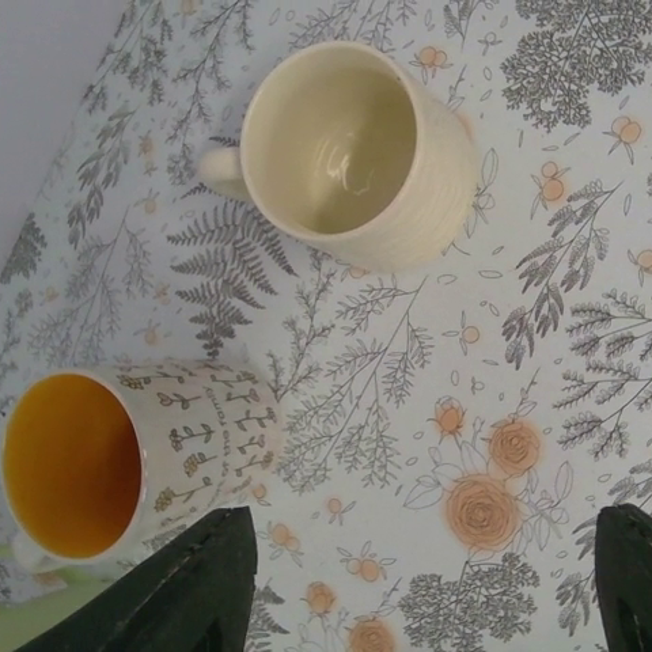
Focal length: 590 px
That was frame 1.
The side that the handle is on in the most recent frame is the left.
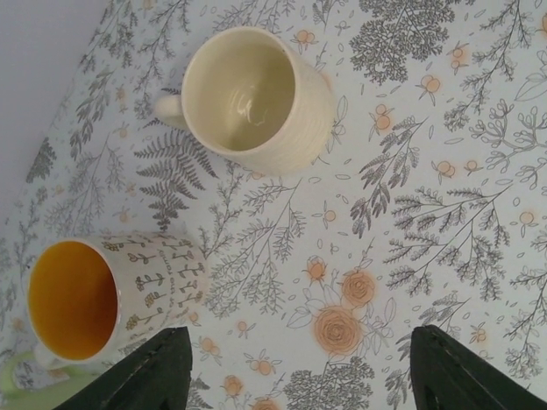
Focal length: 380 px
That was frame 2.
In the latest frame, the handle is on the left.
